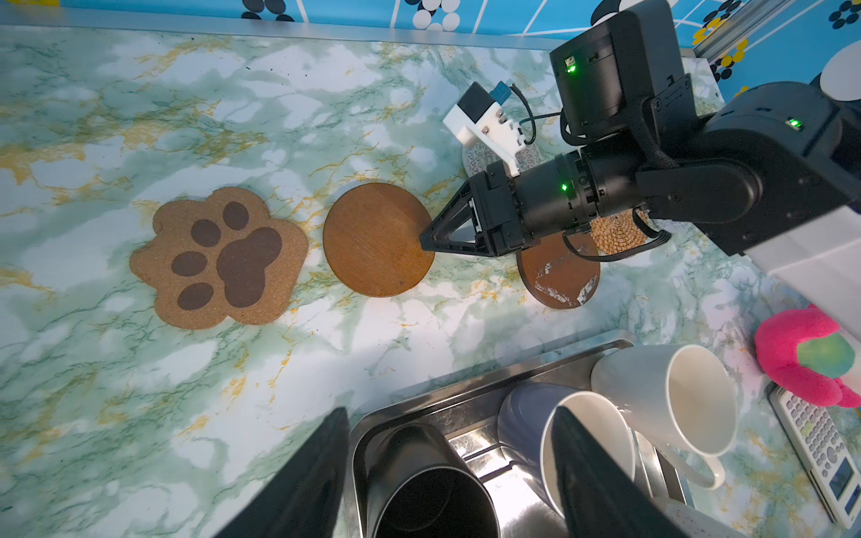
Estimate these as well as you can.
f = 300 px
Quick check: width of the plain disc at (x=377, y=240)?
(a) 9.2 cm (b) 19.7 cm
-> a
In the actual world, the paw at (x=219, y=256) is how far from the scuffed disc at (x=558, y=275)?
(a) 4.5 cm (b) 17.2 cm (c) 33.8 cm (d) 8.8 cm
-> c
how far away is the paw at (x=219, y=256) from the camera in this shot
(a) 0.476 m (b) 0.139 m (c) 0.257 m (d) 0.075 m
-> c
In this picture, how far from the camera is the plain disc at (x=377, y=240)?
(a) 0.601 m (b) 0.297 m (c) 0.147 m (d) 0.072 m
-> b
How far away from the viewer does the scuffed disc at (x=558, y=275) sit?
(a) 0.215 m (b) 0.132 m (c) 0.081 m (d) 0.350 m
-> d
